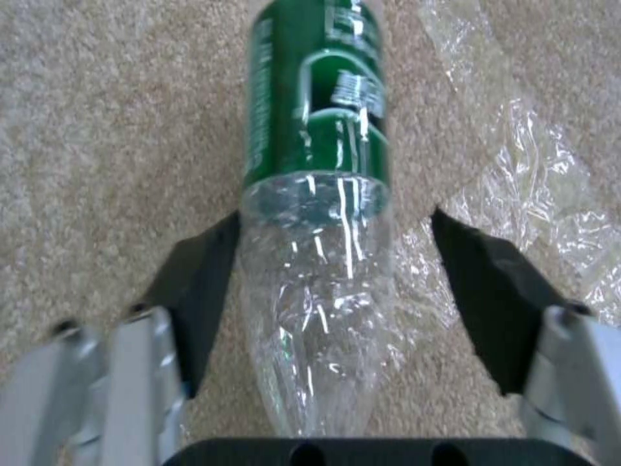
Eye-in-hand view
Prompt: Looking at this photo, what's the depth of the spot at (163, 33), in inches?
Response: Looks like 7.3 in.

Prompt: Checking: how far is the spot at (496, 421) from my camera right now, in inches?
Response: Estimated at 6.4 in.

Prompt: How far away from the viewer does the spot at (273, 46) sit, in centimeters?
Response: It's roughly 11.8 cm from the lens.

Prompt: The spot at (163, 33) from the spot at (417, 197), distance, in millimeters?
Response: It comes to 166 mm.

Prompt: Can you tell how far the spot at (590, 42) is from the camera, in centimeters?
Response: I'd estimate 22.2 cm.

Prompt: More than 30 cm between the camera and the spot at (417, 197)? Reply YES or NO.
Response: NO.

